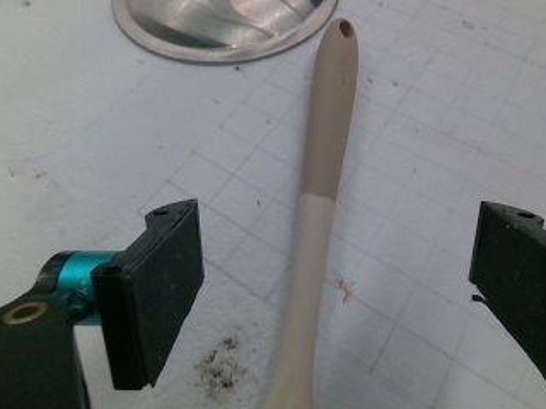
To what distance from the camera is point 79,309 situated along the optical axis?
0.245 feet

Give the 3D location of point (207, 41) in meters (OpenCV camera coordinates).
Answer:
(-0.039, -0.097, 0.221)

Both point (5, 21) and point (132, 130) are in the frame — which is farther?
point (5, 21)

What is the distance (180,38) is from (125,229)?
0.124 m

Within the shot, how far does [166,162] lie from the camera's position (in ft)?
0.606

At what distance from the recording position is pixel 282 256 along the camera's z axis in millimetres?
157

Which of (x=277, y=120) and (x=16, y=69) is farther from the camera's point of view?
(x=16, y=69)

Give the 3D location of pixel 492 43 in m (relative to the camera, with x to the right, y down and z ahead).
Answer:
(0.135, -0.100, 0.217)

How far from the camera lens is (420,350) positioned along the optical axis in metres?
0.135

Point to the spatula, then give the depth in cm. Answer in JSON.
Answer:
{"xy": [319, 186], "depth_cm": 16.9}

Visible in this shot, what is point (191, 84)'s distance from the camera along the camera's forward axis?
0.210 metres

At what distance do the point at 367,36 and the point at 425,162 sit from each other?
0.097 metres

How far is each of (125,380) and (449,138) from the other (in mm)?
176

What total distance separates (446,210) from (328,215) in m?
0.054

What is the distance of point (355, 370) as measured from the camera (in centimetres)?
13.3

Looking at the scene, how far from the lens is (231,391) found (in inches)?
5.24

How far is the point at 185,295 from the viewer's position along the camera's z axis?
8.9cm

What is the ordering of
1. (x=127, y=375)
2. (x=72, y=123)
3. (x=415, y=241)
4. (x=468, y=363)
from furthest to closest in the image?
(x=72, y=123) > (x=415, y=241) > (x=468, y=363) > (x=127, y=375)
